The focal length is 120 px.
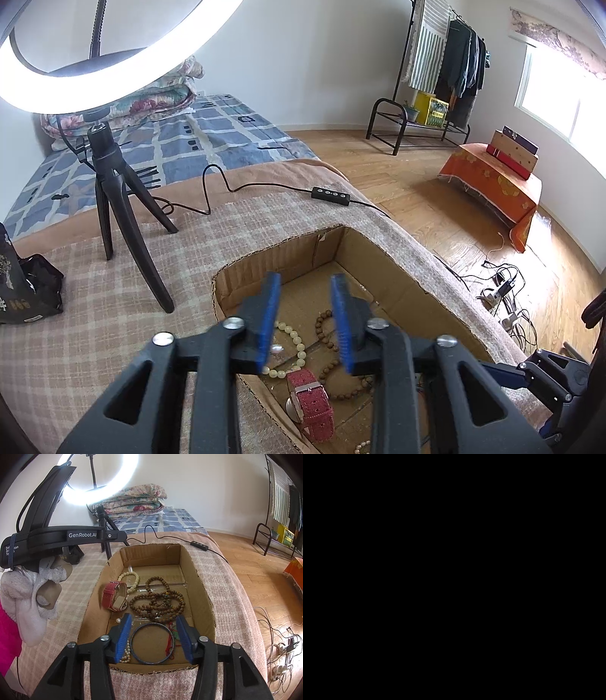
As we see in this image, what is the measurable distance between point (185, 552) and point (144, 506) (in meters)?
0.951

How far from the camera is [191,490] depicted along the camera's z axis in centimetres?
105.9

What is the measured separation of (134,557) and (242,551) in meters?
1.337

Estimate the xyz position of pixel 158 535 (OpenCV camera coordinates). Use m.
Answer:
(0.026, -0.219, 0.482)

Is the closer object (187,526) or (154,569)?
(154,569)

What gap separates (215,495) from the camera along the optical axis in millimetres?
1027

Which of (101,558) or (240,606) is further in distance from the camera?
(101,558)

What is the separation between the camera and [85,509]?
33.23 inches

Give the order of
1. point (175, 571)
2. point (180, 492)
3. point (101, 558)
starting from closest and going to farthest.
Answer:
point (175, 571)
point (101, 558)
point (180, 492)

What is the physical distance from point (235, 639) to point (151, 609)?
168 millimetres

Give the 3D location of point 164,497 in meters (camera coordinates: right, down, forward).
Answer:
(0.109, -0.804, 0.838)

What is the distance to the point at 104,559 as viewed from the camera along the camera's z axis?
15.27 inches

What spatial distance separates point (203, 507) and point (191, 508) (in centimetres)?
16.1

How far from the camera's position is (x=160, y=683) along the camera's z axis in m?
0.124

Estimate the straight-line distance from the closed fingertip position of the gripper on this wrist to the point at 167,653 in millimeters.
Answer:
71

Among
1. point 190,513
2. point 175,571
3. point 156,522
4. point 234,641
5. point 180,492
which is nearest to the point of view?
point 234,641

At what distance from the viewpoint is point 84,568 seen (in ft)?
1.173

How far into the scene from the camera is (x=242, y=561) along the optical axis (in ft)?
2.835

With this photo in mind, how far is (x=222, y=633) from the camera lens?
168 mm

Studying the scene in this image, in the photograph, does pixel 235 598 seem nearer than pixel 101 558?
Yes

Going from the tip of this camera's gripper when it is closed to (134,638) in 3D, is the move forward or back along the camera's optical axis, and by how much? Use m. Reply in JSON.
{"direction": "forward", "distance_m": 0.046}

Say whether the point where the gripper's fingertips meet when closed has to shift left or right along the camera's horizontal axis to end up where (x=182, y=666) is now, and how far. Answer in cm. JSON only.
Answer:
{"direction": "right", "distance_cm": 3.3}

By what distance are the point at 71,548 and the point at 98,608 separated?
0.335 m

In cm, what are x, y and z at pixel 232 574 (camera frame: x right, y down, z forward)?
(23.7, -3.3, 28.4)

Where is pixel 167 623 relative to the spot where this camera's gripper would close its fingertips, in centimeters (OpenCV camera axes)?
(2.5, 2.7, 6.0)

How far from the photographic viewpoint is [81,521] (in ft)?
2.763

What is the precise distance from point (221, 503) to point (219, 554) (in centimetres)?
144.7
